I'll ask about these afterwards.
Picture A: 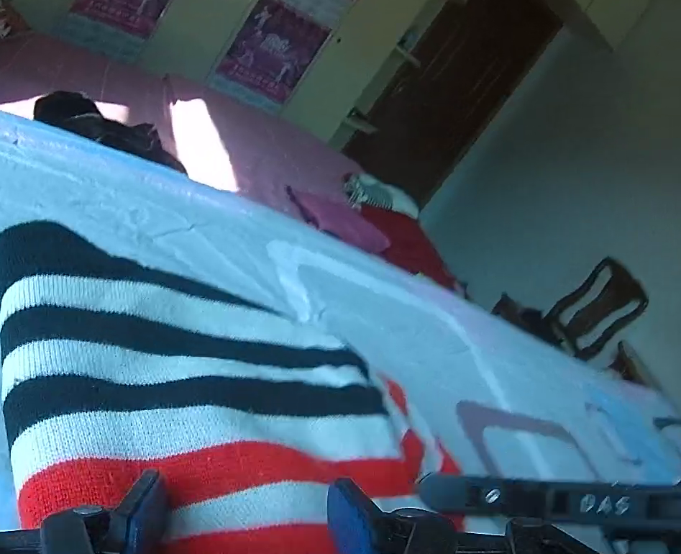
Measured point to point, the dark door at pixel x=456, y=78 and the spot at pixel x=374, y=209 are 2.23 meters apart.
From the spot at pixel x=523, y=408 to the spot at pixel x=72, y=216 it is 0.44 meters.
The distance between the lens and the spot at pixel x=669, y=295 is 2.52 meters.
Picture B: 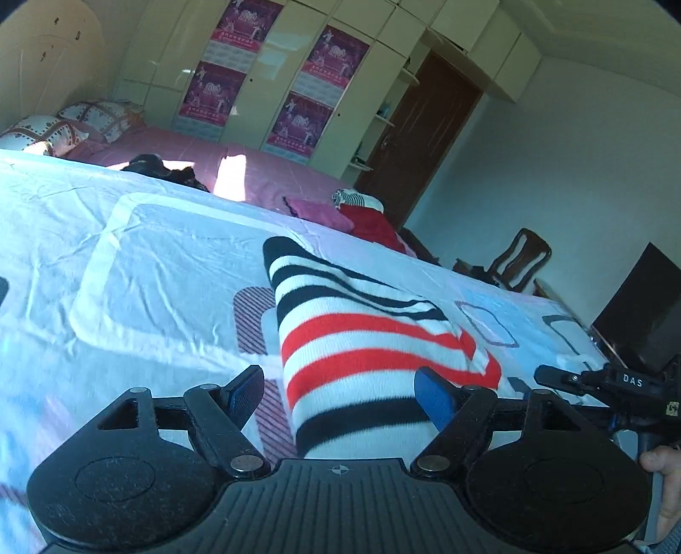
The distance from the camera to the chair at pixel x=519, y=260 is 2.46 meters.
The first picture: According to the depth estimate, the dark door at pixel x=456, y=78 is 3.48 meters from the camera.
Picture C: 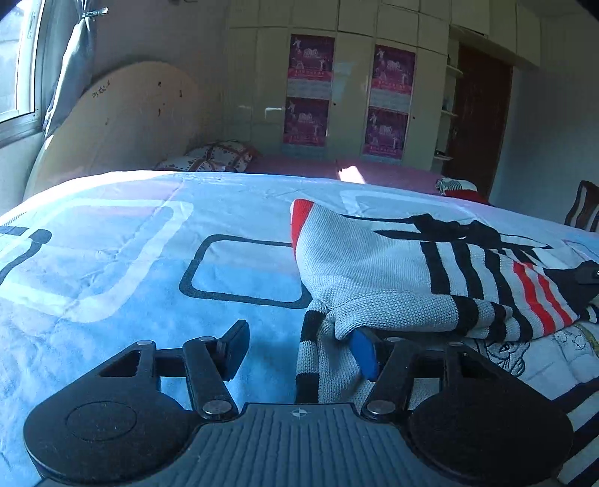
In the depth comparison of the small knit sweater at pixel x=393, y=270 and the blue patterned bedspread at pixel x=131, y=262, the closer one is the small knit sweater.
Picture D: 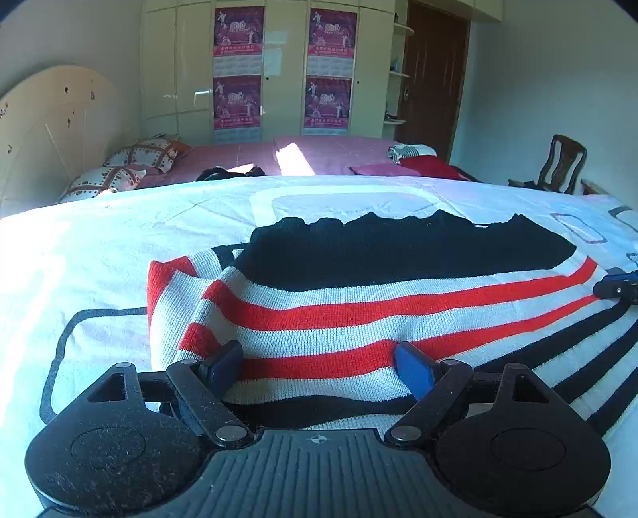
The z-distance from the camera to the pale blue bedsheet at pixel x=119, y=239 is 0.27 meters.
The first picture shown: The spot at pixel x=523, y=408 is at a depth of 0.52 meters.
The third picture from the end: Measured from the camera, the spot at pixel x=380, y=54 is 2.04 meters away.
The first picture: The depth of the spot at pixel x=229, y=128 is 1.61 meters.
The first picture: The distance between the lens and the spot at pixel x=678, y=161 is 2.64 meters.
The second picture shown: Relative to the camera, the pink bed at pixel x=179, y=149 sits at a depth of 1.40 meters.
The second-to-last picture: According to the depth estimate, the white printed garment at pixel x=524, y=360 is 0.15 meters from the camera.
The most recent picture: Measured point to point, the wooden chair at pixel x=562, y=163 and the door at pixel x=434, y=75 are 1.74 meters apart.
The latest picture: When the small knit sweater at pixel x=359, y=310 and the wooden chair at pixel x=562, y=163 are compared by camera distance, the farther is the wooden chair.
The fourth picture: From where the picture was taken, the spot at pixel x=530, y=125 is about 2.12 meters away.
